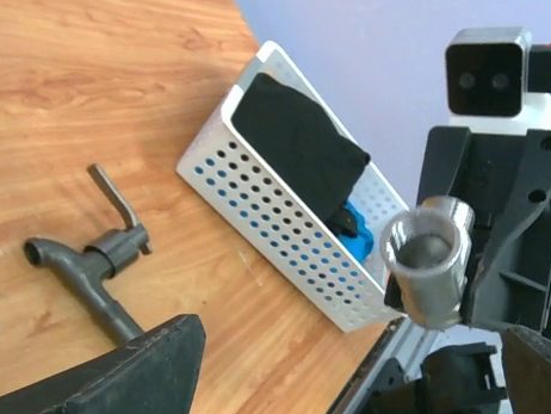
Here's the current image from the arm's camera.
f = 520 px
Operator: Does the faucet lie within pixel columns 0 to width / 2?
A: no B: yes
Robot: B
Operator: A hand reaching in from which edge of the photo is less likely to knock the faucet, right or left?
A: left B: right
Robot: B
